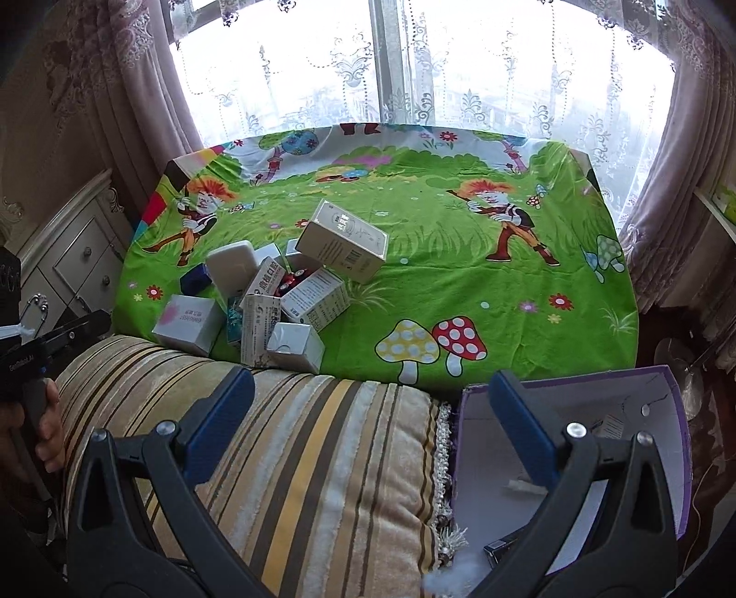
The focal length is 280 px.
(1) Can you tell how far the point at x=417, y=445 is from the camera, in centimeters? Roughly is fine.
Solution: 19 cm from the camera.
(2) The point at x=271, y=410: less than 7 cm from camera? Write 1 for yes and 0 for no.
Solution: 0
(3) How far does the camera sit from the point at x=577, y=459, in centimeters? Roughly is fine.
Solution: 5 cm, roughly.
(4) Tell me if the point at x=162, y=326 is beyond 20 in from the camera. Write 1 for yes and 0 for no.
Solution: 0
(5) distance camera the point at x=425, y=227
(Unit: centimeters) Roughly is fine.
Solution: Depth: 42 cm.
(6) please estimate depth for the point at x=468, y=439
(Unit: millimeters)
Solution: 233 mm or so.
